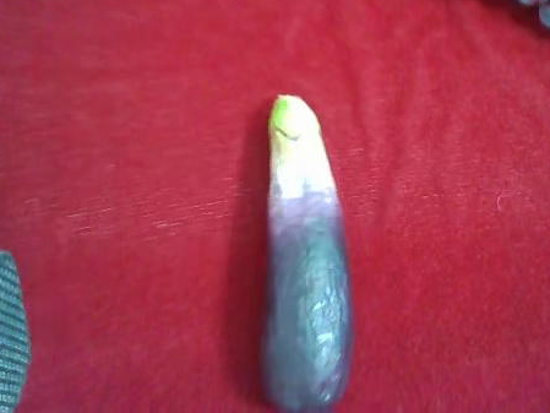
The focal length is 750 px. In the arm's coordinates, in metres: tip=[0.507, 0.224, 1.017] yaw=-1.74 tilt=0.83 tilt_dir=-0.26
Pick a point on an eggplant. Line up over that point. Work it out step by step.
Eggplant: at (308, 342)
Going straight down, the gripper lands at: (269, 393)
Gap right in the picture ≈ 0.017 m
Gap up in the picture ≈ 0.020 m
Picture right, in the arm's axes = (cos(yaw), sin(yaw)) = (cos(-1.74), sin(-1.74)) = (-0.168, -0.986)
Picture up, in the arm's axes = (-sin(yaw), cos(yaw)) = (0.986, -0.168)
Move = gap right * picture right + gap up * picture up = 0.017 * (-0.168, -0.986) + 0.020 * (0.986, -0.168) = (0.017, -0.020) m
Goal = tip + move = (0.507, 0.224) + (0.017, -0.020) = (0.524, 0.204) m
Distance to move = sqrt(0.017^2 + (-0.020)^2) = 0.026 m
Lined up before the move (within 0.02 m)? 0.026 >= 0.02, so no
